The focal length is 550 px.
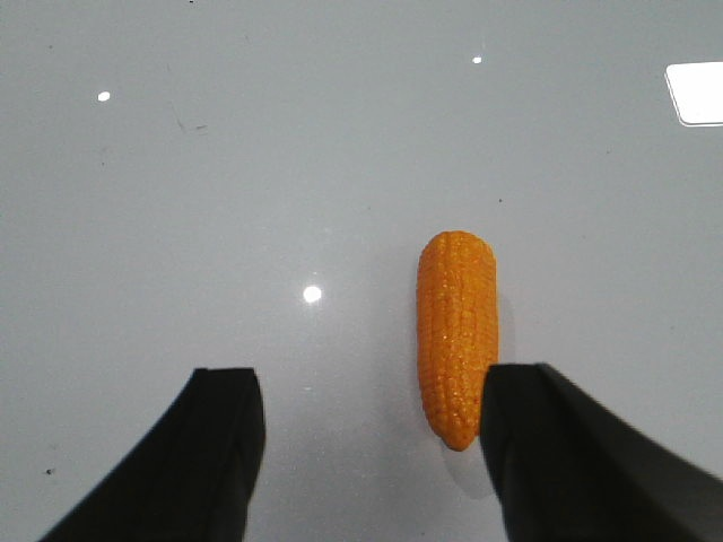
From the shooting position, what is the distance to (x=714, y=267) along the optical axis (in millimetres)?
362

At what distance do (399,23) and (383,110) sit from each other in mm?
125

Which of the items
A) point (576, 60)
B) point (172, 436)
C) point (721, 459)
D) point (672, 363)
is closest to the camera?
point (172, 436)

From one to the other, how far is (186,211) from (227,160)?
0.060 metres

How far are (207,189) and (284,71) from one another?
0.153m

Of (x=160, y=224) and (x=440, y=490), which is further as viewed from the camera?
(x=160, y=224)

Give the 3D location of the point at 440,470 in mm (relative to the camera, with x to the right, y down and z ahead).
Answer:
(47, 120, 317)

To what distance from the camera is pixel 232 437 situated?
91mm

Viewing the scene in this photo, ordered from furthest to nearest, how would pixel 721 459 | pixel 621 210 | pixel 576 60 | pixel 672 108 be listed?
1. pixel 576 60
2. pixel 672 108
3. pixel 621 210
4. pixel 721 459

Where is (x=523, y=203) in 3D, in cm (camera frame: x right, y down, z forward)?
(12.2, -4.0, 41.0)

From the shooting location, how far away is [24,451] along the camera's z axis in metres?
0.355

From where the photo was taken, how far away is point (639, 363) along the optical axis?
33.4cm

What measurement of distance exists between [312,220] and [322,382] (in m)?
0.132

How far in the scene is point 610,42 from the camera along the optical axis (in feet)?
1.630

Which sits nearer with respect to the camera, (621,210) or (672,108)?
(621,210)

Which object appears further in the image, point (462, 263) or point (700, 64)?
point (700, 64)

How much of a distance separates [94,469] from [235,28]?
44.8 centimetres

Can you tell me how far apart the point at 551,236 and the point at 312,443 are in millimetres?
214

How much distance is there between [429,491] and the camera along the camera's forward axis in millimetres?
311

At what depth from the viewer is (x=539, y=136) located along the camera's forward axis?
17.57 inches

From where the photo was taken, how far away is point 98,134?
1.719 ft

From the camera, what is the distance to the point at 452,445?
30.1 centimetres

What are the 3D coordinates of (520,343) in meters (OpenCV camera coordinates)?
(0.102, 0.054, 0.351)
